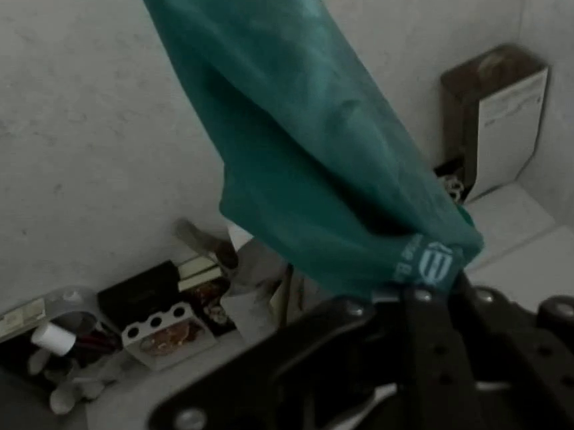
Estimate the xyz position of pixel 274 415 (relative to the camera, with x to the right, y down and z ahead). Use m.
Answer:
(-0.002, 0.036, 0.089)

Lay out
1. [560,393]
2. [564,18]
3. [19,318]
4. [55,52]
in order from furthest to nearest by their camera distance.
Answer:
[19,318] → [564,18] → [55,52] → [560,393]

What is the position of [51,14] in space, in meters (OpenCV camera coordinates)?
(-0.210, -0.179, 0.464)

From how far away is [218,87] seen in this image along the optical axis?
138 mm

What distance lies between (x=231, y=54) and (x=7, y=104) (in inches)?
18.27

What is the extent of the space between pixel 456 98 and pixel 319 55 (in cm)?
57.4

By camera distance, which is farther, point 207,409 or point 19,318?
point 19,318

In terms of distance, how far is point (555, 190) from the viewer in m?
0.754

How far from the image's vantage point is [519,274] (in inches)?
29.68

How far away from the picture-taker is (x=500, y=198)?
83.0 cm

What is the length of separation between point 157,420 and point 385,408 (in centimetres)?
4.0

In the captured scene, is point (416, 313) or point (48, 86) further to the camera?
point (48, 86)

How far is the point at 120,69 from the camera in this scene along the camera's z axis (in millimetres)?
521

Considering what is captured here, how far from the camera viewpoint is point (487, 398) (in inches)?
3.49

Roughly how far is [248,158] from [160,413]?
3.05 inches

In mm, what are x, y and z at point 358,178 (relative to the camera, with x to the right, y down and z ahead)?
(20, -10, 136)

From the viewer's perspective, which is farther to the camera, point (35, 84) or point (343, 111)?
point (35, 84)

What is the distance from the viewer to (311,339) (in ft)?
0.352

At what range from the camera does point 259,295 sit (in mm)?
664

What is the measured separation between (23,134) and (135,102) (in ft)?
0.378

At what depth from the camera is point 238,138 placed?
0.144m

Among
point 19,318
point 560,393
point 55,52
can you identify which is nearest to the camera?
point 560,393

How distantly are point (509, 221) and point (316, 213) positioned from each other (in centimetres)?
75.7
